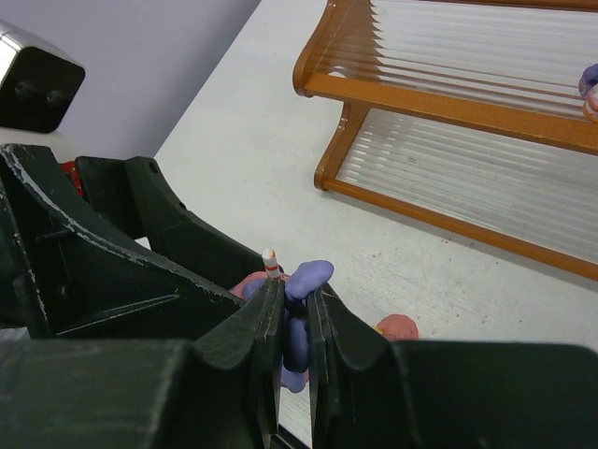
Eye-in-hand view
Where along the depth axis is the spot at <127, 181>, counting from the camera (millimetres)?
223 millimetres.

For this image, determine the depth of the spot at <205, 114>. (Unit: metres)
The spot at <205, 114> sits about 0.610 metres away.

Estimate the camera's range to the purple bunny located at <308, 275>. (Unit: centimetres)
It's roughly 12.5 centimetres from the lens.

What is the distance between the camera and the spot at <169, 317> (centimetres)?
The camera is 15.1 centimetres from the spot at <169, 317>.

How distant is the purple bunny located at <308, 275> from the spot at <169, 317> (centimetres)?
Around 6.5 centimetres.

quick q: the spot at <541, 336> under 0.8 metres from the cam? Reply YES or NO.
YES

